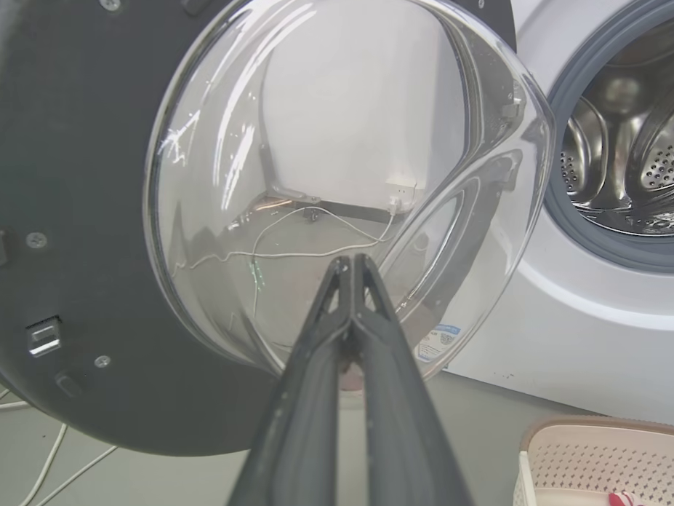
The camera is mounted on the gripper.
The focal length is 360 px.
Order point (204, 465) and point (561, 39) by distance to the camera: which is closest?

Point (561, 39).

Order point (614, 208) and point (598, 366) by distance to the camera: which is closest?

Point (598, 366).

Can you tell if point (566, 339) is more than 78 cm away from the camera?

No.

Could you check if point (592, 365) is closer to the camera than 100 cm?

Yes.

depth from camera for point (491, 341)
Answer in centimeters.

59.1 cm.

